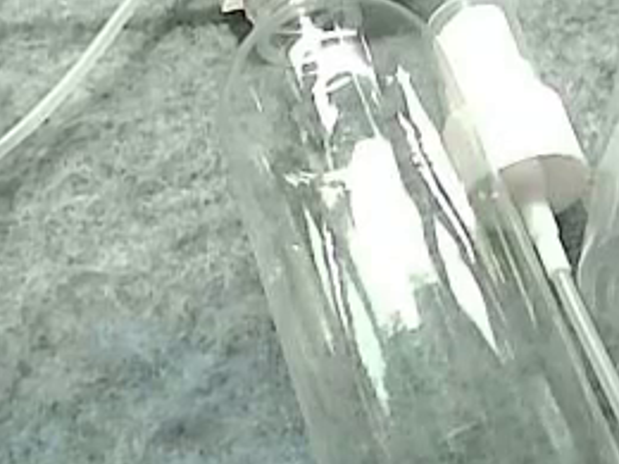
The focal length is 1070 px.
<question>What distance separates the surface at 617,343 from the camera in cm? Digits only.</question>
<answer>19.1</answer>
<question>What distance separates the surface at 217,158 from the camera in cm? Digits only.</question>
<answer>21.0</answer>
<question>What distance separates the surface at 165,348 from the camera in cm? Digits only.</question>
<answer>18.7</answer>
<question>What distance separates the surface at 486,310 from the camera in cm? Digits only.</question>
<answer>15.9</answer>
